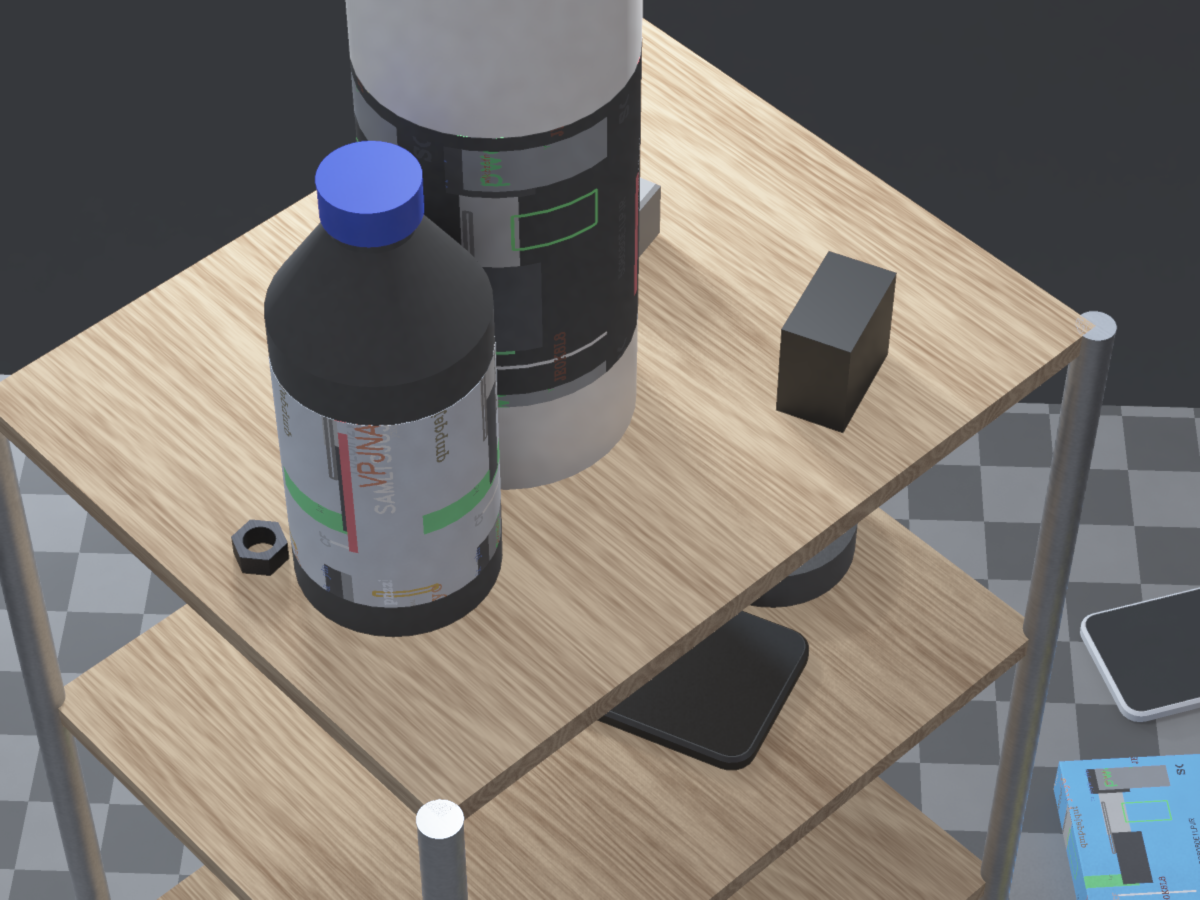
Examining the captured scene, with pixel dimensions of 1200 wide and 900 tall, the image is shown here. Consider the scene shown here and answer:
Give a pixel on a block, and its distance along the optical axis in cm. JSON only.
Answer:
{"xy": [835, 341], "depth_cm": 95.5}

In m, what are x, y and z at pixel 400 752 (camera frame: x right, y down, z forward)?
(-0.061, 0.092, 0.893)

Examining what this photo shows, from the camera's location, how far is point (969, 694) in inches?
44.33

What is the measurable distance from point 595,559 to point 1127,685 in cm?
67.3

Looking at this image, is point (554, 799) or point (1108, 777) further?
point (1108, 777)

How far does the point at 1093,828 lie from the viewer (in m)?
1.467

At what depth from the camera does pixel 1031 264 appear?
289.2 centimetres

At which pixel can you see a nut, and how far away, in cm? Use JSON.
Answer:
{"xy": [260, 536], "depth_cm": 94.6}

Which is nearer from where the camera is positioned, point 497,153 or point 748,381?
point 497,153

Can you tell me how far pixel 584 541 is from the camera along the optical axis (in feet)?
3.115

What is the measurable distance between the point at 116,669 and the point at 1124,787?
58.3 centimetres

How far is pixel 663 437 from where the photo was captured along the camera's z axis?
3.216 ft

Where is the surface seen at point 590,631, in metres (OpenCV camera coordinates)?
(-0.003, 0.057, 0.925)

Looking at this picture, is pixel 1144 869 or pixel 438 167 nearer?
pixel 438 167

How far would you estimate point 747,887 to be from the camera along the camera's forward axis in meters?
1.262

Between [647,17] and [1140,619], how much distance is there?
1.679 metres

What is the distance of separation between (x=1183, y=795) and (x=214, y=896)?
0.513 meters

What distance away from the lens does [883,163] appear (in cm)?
299.1

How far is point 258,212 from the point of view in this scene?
9.648 ft
